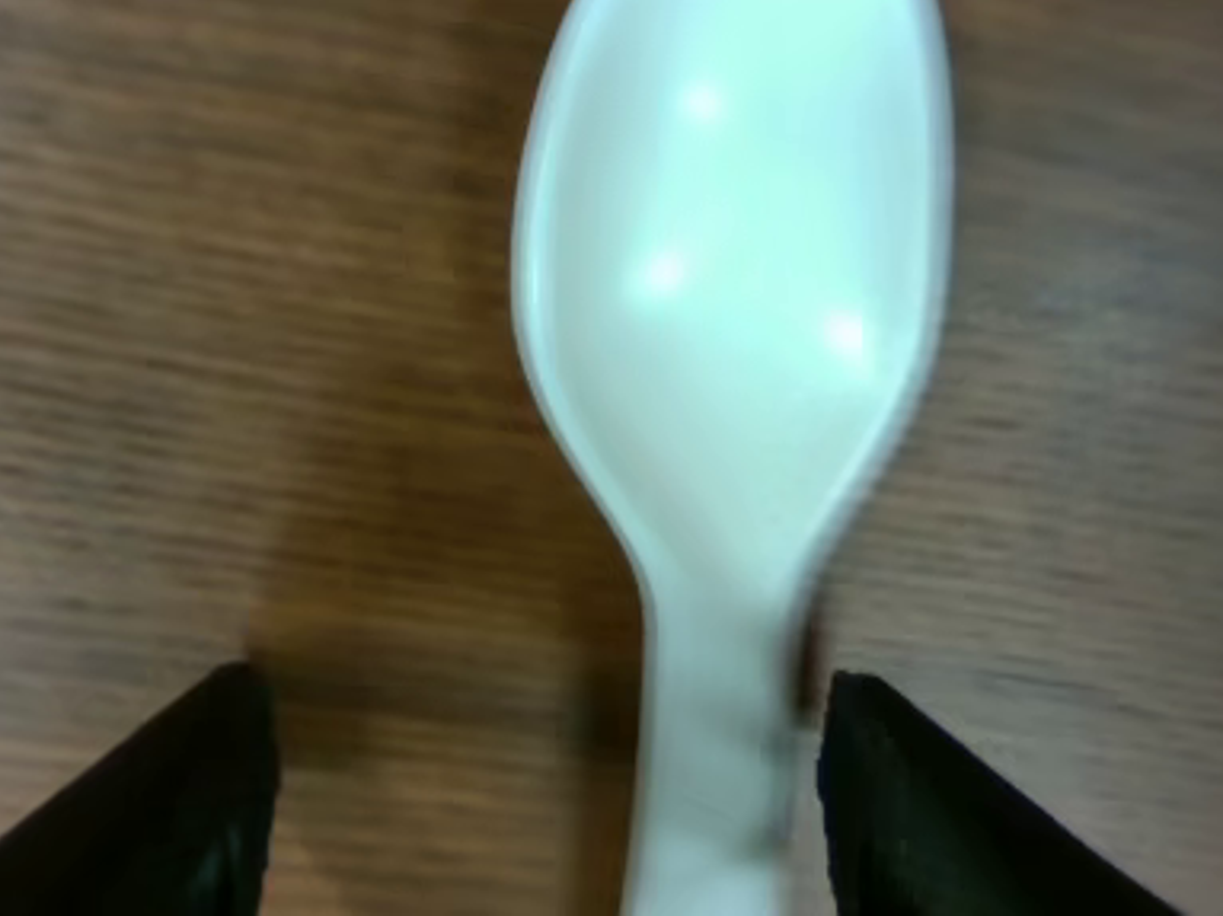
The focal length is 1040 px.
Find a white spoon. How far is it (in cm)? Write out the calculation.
Location: (736, 177)
Edge pixels: (528, 375), (924, 375)
Apparent size = 924 - 528 = 396 px
Physical size ≈ 3.6 cm
Depth = focal length · physical size / apparent size = 1040 · 3.6 / 396 = 9.5 cm
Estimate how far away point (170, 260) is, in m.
0.091
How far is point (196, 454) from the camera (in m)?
0.095
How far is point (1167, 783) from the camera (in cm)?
11.3
